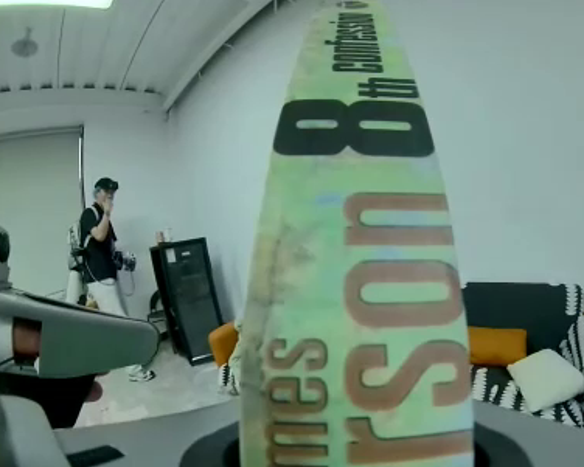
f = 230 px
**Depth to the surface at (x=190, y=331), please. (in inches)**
76.3 in

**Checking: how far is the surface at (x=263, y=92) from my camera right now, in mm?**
1712 mm

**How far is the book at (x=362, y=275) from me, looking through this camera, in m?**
0.062 m

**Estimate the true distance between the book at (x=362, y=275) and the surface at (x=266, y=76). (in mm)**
2027 mm

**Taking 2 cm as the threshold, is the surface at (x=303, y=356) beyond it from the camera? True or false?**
true

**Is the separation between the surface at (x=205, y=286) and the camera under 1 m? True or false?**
false

